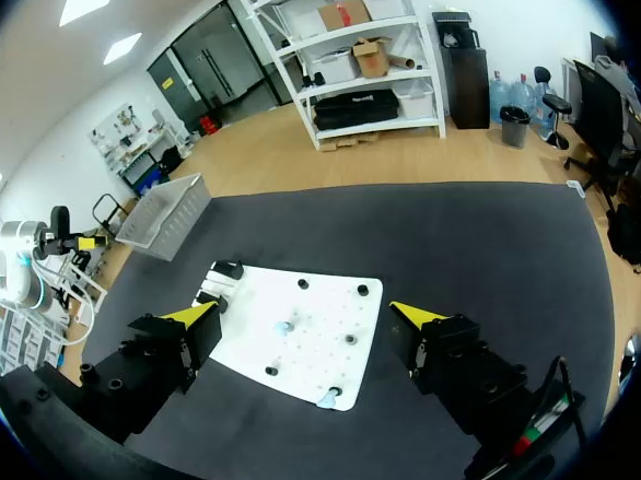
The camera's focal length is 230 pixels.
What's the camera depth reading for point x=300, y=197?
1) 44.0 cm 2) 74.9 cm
1
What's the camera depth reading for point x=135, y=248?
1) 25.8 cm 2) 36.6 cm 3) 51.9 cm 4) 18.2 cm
3
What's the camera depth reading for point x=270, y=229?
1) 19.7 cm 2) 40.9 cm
2
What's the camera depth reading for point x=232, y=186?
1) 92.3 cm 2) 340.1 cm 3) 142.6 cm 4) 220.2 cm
4
